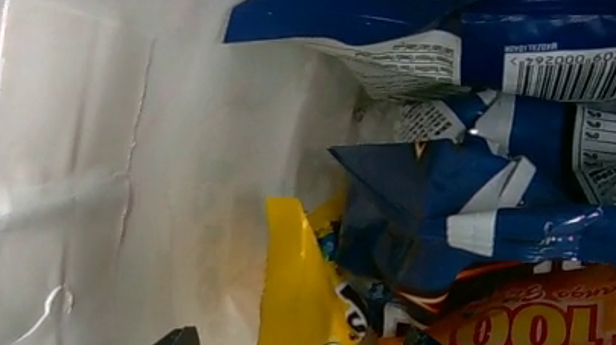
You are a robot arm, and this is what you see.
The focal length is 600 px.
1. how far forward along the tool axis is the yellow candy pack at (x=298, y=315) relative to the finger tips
1.5 centimeters
